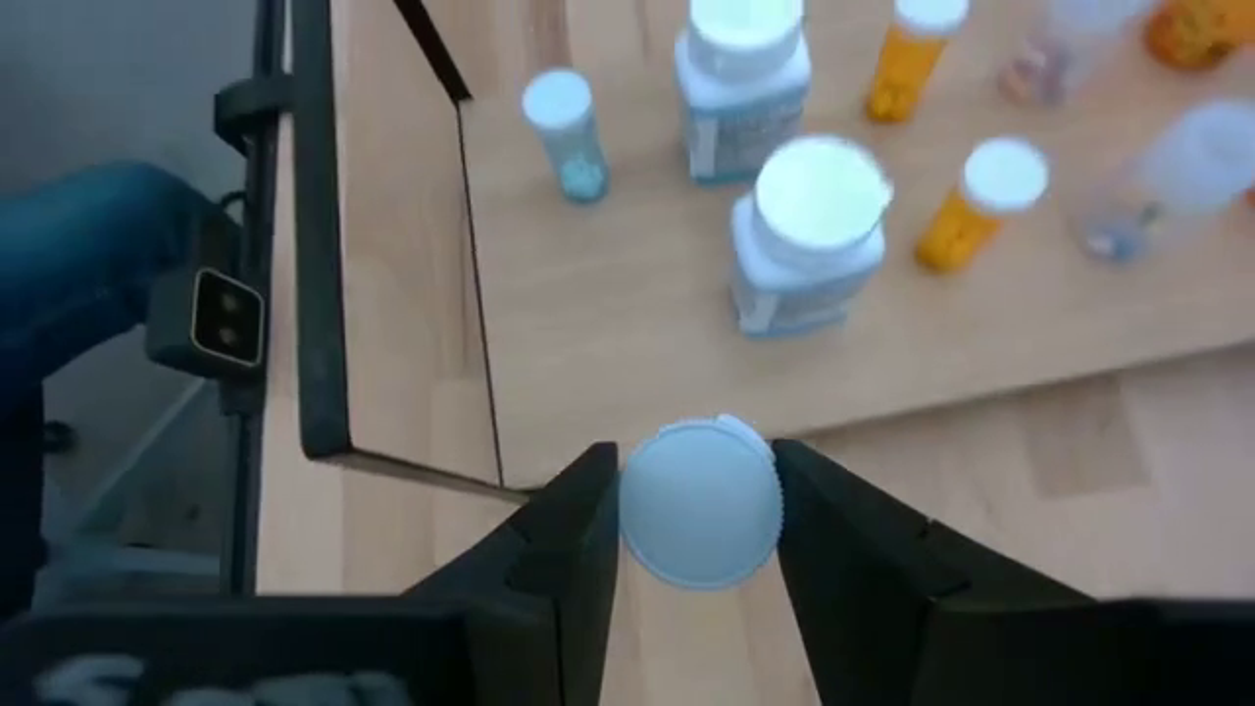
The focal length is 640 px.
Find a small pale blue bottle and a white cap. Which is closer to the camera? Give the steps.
Small pale blue bottle: at (559, 95), depth ≈ 24.1 cm
White cap: at (699, 483), depth ≈ 9.9 cm
Depths: 9.9 < 24.1
Answer: white cap
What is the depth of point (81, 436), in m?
1.288
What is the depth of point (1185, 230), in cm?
23.8
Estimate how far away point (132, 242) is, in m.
0.637
